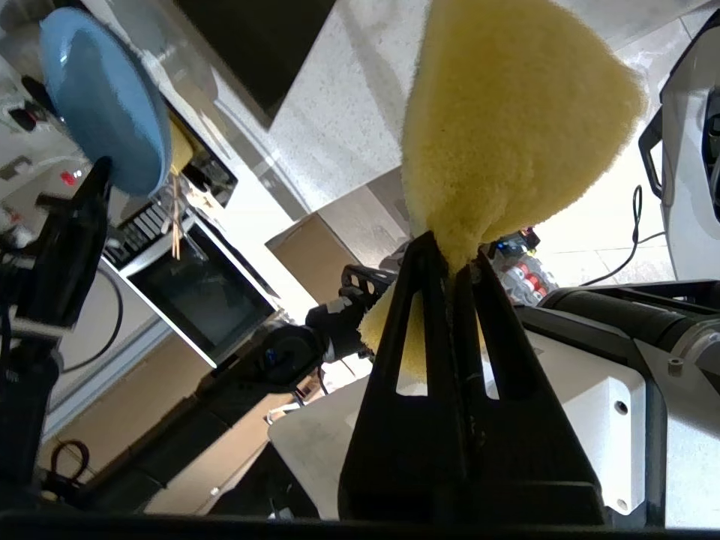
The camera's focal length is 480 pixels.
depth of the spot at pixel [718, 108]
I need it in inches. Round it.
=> about 30 inches
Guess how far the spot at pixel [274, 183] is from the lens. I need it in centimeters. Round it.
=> about 66 centimeters
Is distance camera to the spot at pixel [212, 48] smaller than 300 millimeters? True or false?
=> false
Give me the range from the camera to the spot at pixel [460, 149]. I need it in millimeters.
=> about 116 millimeters
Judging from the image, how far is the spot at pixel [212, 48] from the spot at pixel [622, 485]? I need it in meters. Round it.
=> about 0.57 meters
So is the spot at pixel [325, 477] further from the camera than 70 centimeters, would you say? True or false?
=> false
